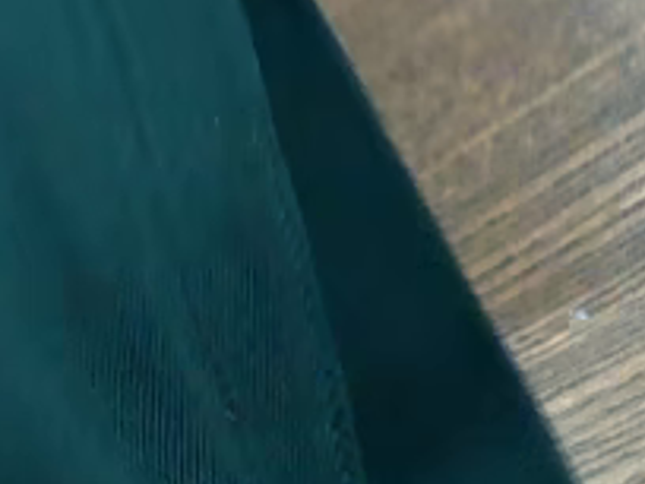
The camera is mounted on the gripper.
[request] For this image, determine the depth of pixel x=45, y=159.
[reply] 16.0 centimetres.
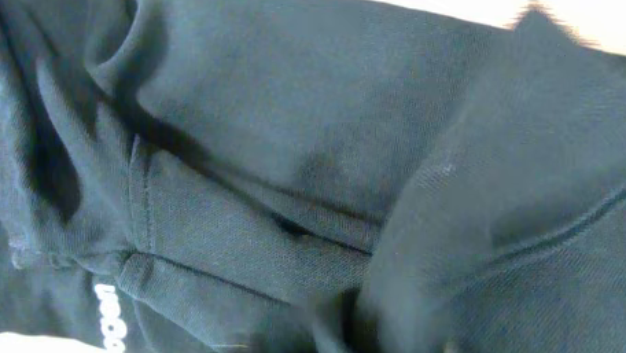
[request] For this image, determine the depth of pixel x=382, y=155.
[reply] 16.3 centimetres.
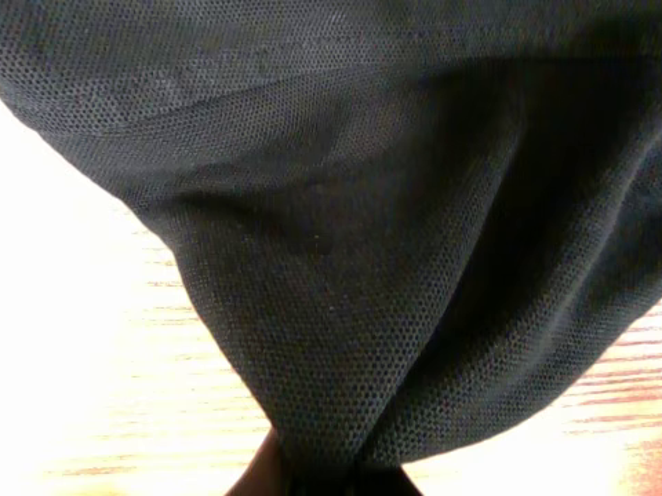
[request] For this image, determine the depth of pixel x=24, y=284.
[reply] 11.9 centimetres.
